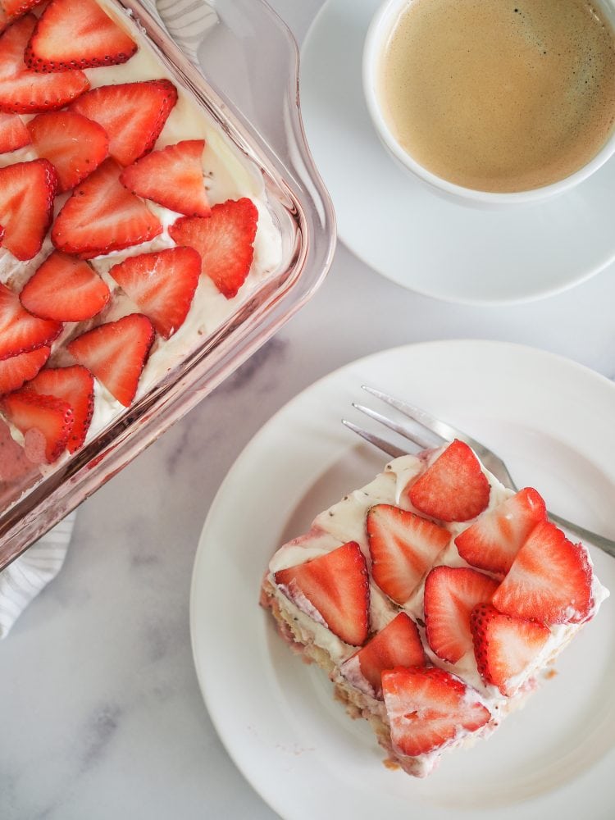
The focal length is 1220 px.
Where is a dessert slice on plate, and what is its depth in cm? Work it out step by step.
Position in the image: (433, 600)
Edge pixels: (283, 635), (590, 563)
Span in pixels = sqrt((590 - 283)^2 + (635 - 563)^2) = 315 px
Actual span ≈ 10.0 cm
Depth = focal length * actual span / span in pixels = 1220 * 10.0 / 315 = 38.7 cm
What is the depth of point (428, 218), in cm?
41.5
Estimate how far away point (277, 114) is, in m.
0.40
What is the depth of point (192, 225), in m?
0.37
